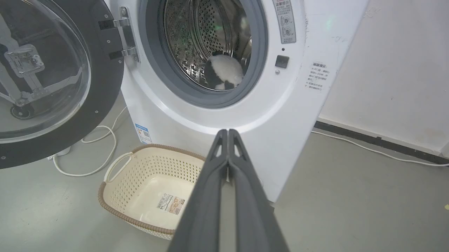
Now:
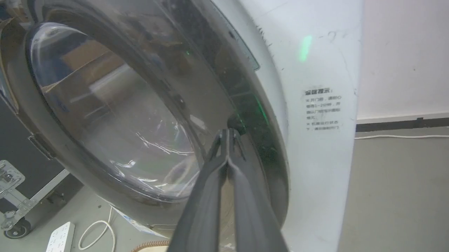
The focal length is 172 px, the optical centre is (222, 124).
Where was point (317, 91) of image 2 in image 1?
[319, 65]
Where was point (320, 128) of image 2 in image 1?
[312, 87]
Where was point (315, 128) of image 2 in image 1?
[309, 86]
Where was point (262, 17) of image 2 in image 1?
[310, 16]
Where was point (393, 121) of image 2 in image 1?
[360, 133]
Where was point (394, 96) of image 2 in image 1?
[369, 114]
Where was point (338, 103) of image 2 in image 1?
[326, 75]
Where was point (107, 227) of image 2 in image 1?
[110, 132]
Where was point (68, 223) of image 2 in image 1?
hidden
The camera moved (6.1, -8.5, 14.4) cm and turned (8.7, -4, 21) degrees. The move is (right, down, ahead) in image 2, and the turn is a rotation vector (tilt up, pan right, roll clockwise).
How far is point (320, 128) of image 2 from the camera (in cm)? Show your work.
Match in image 1: (312, 87)
Lens distortion: small
With the camera's turn undone = (312, 87) rotated by (-8.7, 4, -21) degrees = (309, 81)
Disparity in y = 81 − 128 = -47 px
Pixels from centre = 81 − 124 = -43 px
Depth = (focal length × move down − pixels from centre × move ahead) / disparity = (172 × (-8.5) − (-43) × 14.4) / (-47) = (-1462 − (-619.2)) / (-47) = -842.8 / (-47) = 17.9 cm
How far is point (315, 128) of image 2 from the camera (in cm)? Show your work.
Match in image 1: (309, 86)
Lens distortion: small
With the camera's turn undone = (309, 86) rotated by (-8.7, 4, -21) degrees = (306, 81)
Disparity in y = 81 − 128 = -47 px
Pixels from centre = 81 − 124 = -43 px
Depth = (focal length × move down − pixels from centre × move ahead) / disparity = (172 × (-8.5) − (-43) × 14.4) / (-47) = (-1462 − (-619.2)) / (-47) = -842.8 / (-47) = 17.9 cm
